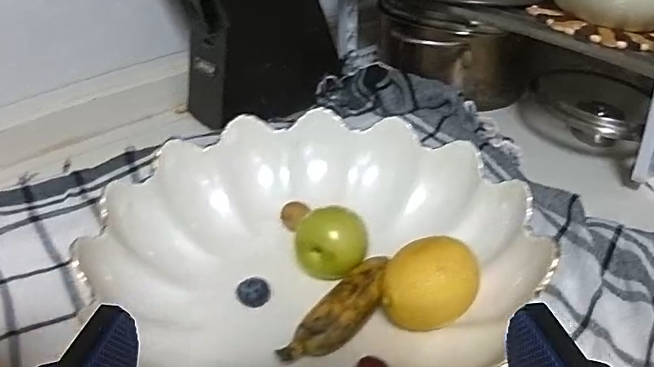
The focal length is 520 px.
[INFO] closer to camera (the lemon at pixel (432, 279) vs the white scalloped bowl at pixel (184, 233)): lemon
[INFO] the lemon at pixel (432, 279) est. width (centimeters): 5.5
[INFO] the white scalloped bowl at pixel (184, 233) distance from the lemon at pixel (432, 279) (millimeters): 183
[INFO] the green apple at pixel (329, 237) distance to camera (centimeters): 32.4
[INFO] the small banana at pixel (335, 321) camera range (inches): 11.1
